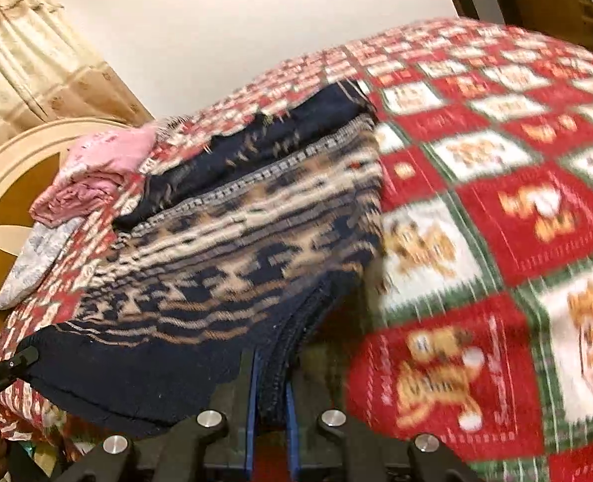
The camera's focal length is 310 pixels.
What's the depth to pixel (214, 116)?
Around 41.9 inches.
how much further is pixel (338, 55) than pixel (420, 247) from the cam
Around 30.7 inches.
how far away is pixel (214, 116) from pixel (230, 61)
Around 44.8 inches.
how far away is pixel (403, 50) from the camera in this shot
Around 25.7 inches.
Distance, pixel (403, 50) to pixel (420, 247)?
Around 28.2 inches.
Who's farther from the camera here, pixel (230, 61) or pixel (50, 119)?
Pixel (230, 61).
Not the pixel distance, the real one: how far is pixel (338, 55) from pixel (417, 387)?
Around 44.7 inches.
